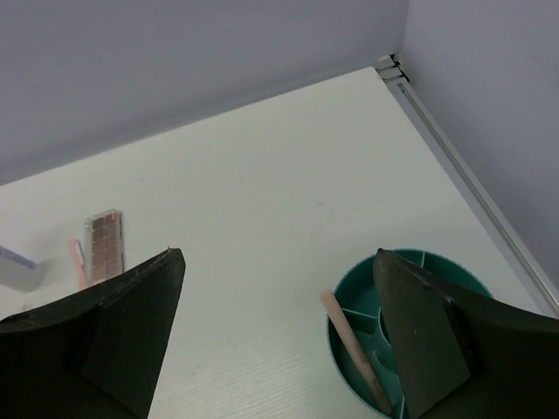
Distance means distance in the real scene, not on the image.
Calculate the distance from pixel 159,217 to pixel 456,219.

41 cm

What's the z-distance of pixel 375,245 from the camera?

43 cm

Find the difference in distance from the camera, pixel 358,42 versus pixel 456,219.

16 cm

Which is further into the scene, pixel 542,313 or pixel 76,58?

pixel 76,58

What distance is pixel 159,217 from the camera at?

51 cm

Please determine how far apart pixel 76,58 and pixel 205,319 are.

42 cm

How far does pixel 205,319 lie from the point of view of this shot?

42 cm

